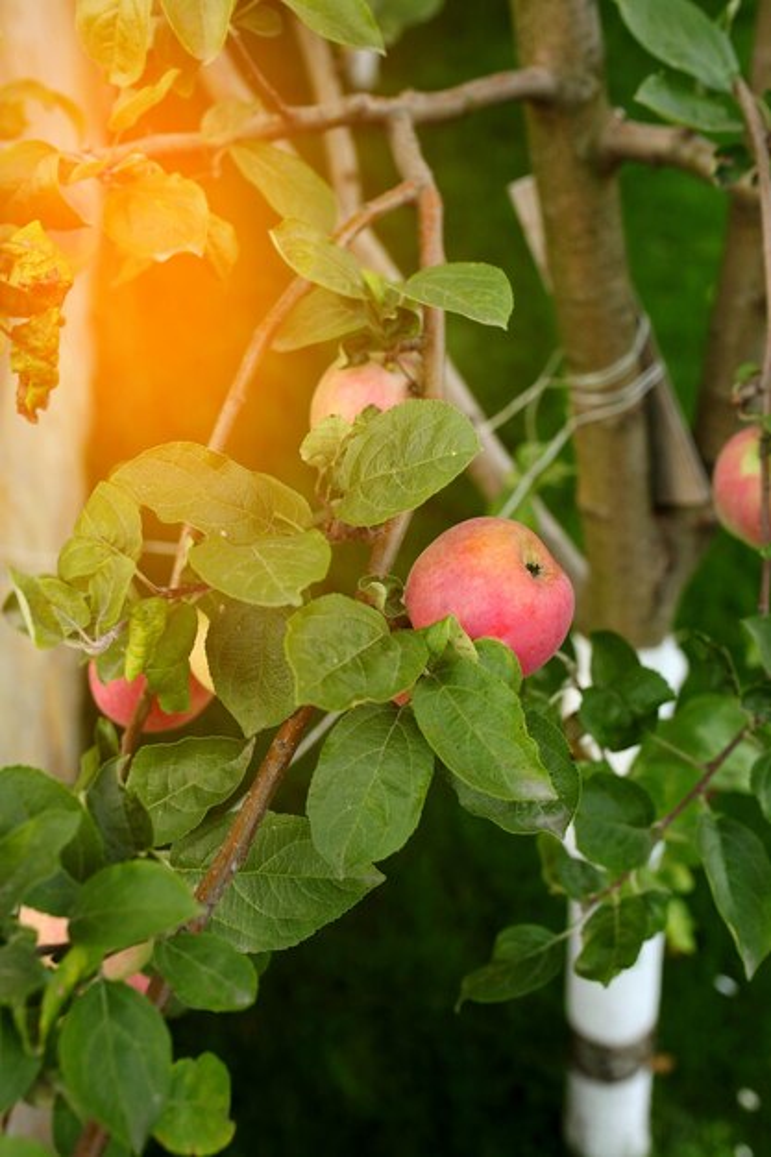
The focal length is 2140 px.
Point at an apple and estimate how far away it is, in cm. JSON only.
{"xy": [494, 588], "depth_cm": 85.4}
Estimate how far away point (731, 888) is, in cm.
98.2
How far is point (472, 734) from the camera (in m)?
0.793
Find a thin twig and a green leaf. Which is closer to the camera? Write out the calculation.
Thin twig: at (363, 113), depth ≈ 111.7 cm
Green leaf: at (276, 886), depth ≈ 84.7 cm
Depths: 84.7 < 111.7
Closer to the camera: green leaf
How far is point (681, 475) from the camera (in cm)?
144.1
